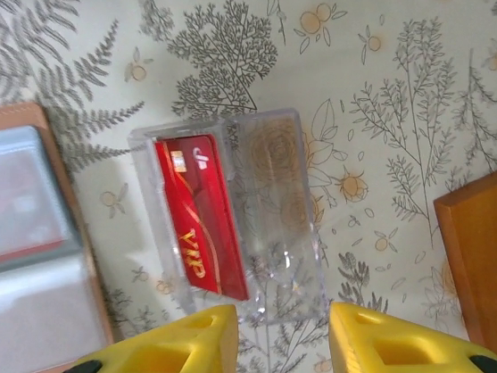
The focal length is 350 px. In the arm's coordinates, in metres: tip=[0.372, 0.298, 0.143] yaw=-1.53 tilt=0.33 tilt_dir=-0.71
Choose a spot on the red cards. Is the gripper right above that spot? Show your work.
Red cards: at (199, 228)
Going straight down, the gripper lands at: (245, 231)
Error right in the image ≈ -0.021 m
Error up in the image ≈ -0.002 m
Image right, in the arm's axes = (cos(yaw), sin(yaw)) = (cos(-1.53), sin(-1.53)) = (0.041, -0.999)
Image up, in the arm's axes = (-sin(yaw), cos(yaw)) = (0.999, 0.041)
Move = error right × image right + error up × image up = -0.021 × (0.041, -0.999) + (-0.002) × (0.999, 0.041) = (-0.003, 0.021) m
New position = tip + move = (0.372, 0.298) + (-0.003, 0.021) = (0.369, 0.319) m
Length of the move = √((-0.003)² + 0.021²) = 0.021 m
Lined up (within 0.02 m)? 0.021 ≥ 0.02, so no
